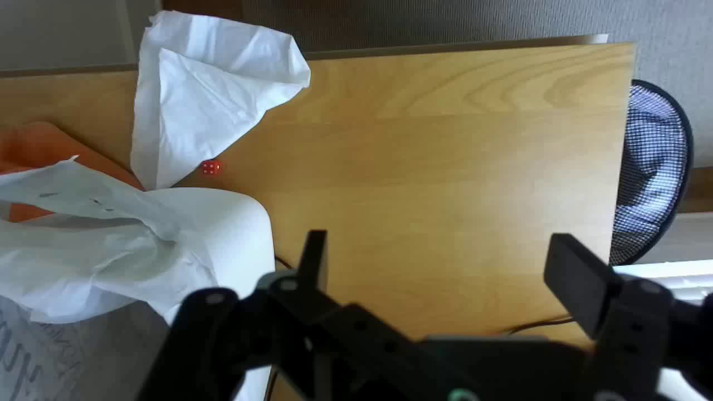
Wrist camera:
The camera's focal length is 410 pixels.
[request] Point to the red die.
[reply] <211, 167>
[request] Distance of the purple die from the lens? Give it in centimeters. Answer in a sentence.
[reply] I don't see a purple die.
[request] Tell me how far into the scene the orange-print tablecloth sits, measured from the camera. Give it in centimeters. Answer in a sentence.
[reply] I can't spot any orange-print tablecloth.
